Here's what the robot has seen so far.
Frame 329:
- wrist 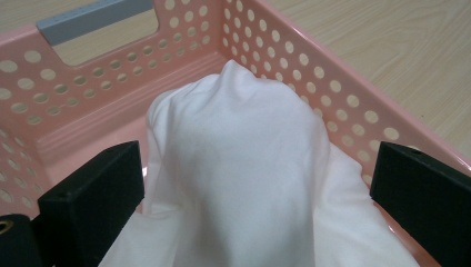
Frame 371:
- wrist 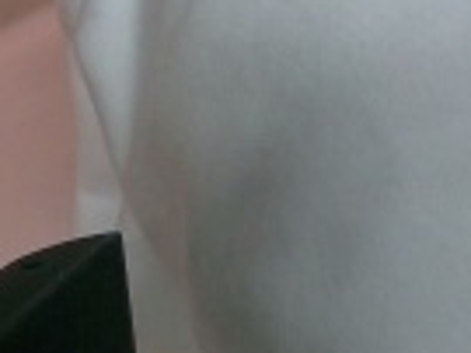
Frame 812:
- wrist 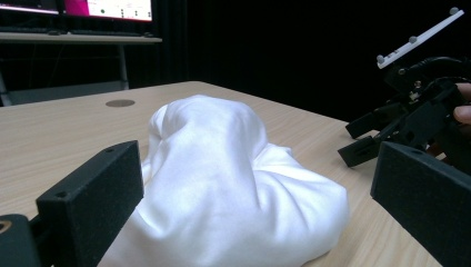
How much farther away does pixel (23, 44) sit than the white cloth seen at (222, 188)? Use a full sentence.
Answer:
In this image, pixel (23, 44) is behind the white cloth seen at (222, 188) by roughly 149.5 cm.
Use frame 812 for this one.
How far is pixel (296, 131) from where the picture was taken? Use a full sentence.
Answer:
In camera coordinates, pixel (296, 131) has a depth of 37.5 cm.
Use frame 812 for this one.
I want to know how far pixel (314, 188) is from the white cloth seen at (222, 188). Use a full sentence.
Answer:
A straight line from pixel (314, 188) to the white cloth seen at (222, 188) would be 7.2 cm long.
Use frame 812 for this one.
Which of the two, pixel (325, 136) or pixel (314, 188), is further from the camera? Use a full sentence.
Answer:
Given pixel (325, 136) and pixel (314, 188), the farther one from the lens is pixel (325, 136).
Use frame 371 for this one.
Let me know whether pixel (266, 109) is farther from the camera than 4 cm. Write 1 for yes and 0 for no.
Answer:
1
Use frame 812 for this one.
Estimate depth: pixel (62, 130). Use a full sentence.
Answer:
From the lens, pixel (62, 130) is about 32.0 cm away.
